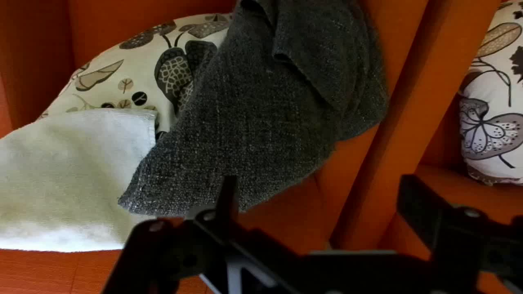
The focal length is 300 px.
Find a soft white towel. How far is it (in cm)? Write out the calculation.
Pixel: (71, 155)
Edge pixels: (78, 111), (78, 250)
Span in the image = 250 - 111 = 139 px
Actual span: about 17.1 cm
Distance = focal length * actual span / span in the image = 300 * 17.1 / 139 = 36.9 cm
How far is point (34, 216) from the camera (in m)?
0.335
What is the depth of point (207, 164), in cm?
28.5
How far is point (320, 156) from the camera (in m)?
0.350
